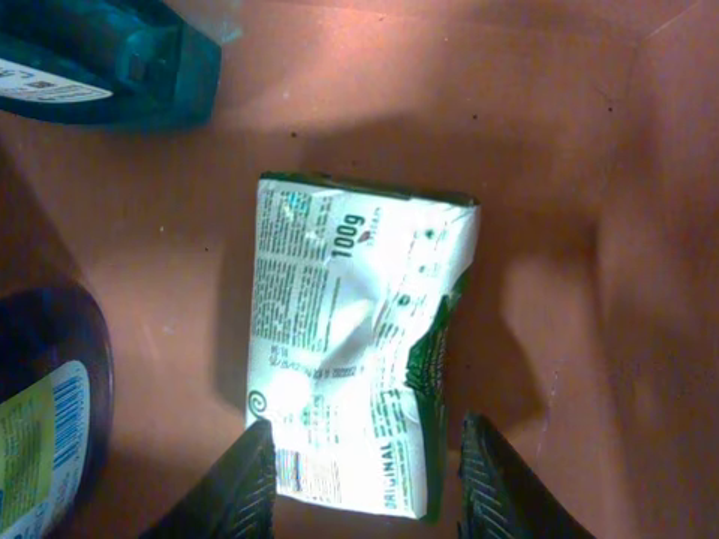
Operator: Suppose the image is a map with north at the top. Is the green-and-white packet at column 364, row 247 north of the teal bottle at column 86, row 62?
[1] yes
[2] no
Robot: 2
Operator: In a mirror-image copy of this photo, is the teal bottle at column 86, row 62 to the right or left of the green-and-white packet at column 364, row 247?
[1] left
[2] right
Robot: 2
Operator: When the green-and-white packet at column 364, row 247 is spotted before the teal bottle at column 86, row 62 during a straight side-to-side glance across the photo, toward which side, right or left, is the glance moving?
[1] left
[2] right
Robot: 1
